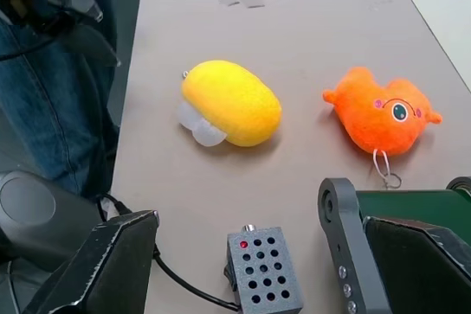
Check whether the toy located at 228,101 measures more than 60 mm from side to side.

yes

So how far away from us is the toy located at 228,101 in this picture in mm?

290 mm

